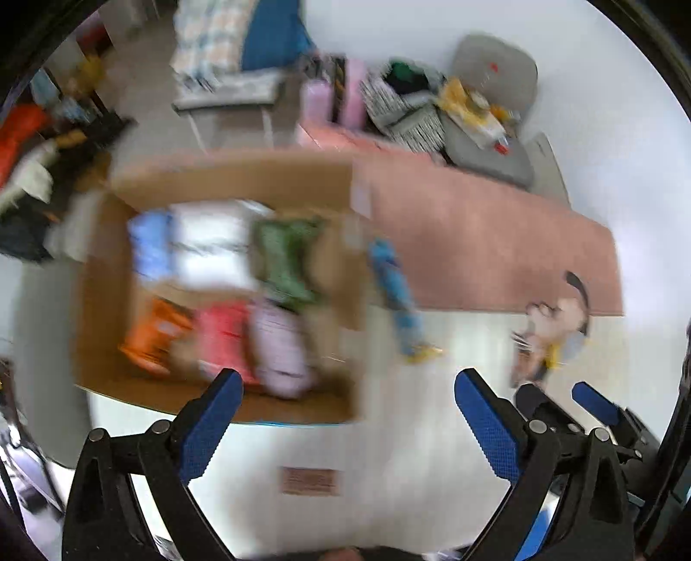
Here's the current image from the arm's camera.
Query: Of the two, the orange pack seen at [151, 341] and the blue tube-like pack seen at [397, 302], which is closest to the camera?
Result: The orange pack.
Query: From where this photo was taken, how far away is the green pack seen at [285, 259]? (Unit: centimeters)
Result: 28.0 centimeters.
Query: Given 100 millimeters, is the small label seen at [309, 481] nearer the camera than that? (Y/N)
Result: N.
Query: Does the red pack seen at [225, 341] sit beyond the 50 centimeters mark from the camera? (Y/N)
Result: N.
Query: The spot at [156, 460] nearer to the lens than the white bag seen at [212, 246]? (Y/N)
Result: Y.
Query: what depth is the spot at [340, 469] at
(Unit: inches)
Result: 12.1 inches.
